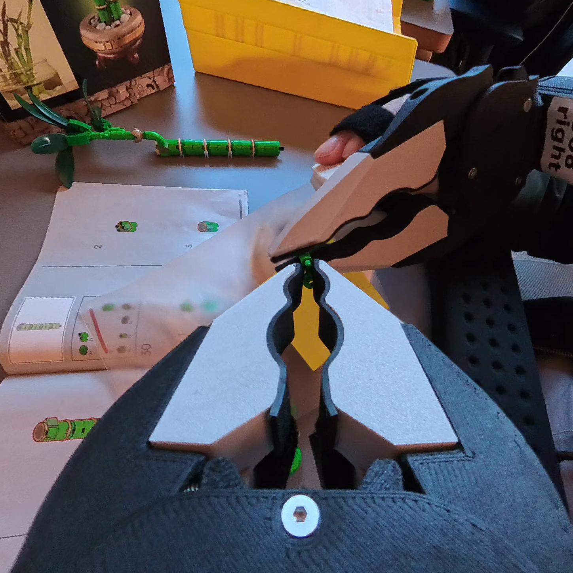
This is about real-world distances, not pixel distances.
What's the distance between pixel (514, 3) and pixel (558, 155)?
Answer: 93 cm.
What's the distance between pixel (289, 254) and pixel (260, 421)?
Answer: 10 cm.
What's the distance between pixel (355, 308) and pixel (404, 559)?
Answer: 7 cm.
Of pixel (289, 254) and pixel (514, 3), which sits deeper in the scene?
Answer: Pixel (514, 3).
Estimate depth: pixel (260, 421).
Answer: 7 cm.
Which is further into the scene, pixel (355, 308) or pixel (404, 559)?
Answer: Pixel (355, 308).
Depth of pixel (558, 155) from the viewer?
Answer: 16 cm.
